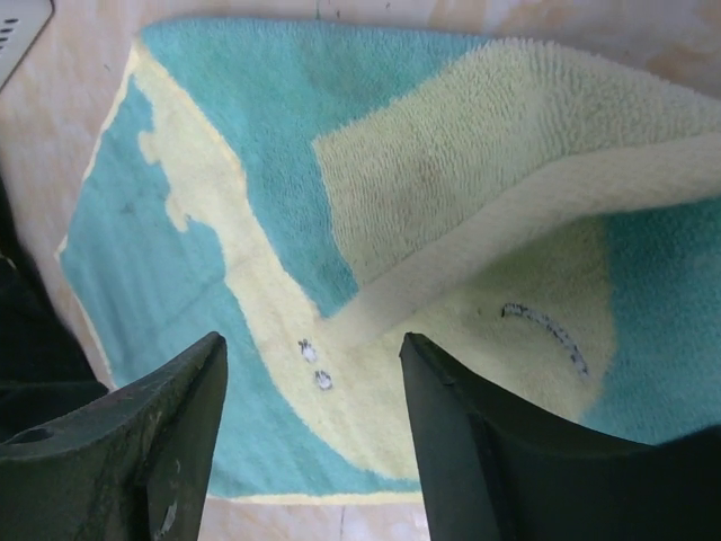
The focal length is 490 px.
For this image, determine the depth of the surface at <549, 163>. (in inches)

approximately 4.8 inches

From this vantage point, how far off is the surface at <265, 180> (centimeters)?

approximately 20.5 centimeters

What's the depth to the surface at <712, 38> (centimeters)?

approximately 10.2 centimeters

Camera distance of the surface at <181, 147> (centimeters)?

approximately 24.1 centimeters

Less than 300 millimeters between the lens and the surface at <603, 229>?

yes

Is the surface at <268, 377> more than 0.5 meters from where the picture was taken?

no

